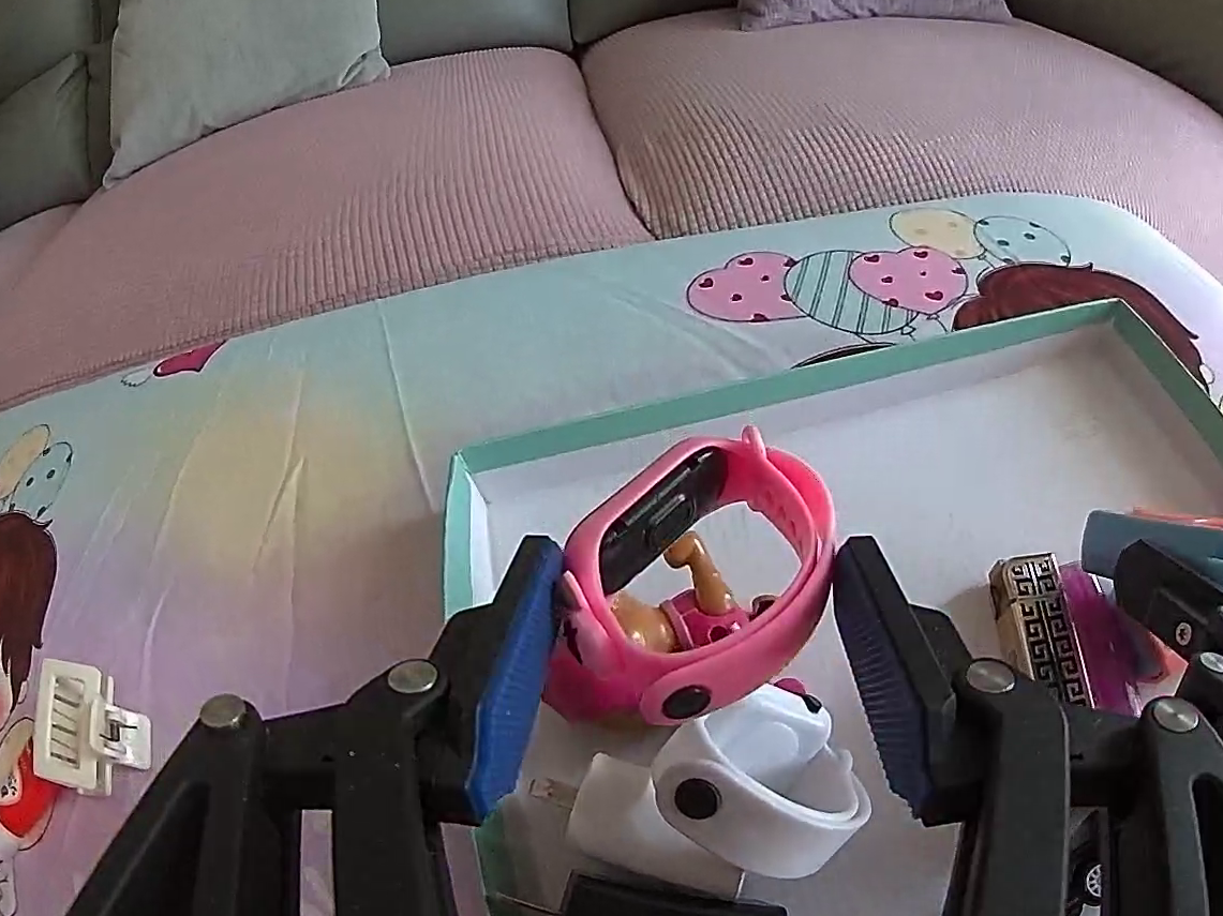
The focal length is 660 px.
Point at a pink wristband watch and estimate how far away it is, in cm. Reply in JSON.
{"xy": [615, 554], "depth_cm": 12.4}
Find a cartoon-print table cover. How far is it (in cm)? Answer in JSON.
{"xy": [198, 525], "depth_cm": 22.6}
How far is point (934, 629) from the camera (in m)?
0.085
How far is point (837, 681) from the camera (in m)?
0.182
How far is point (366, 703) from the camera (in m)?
0.068
